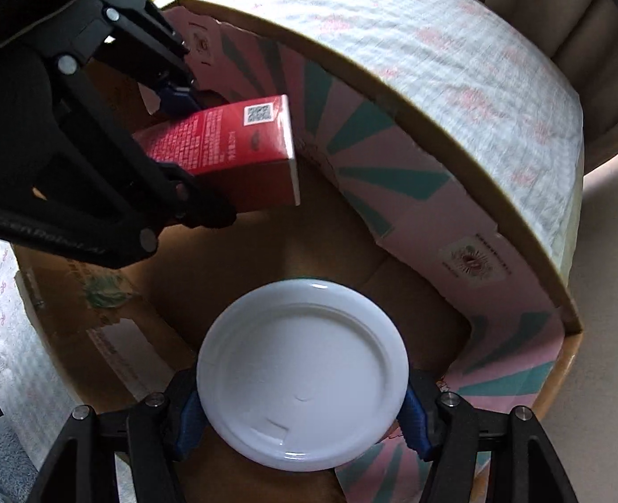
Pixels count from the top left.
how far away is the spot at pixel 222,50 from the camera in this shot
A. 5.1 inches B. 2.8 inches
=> A
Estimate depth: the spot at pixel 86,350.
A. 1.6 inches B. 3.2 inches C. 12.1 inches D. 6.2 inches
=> B
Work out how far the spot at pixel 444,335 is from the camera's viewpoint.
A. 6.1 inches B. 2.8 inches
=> A
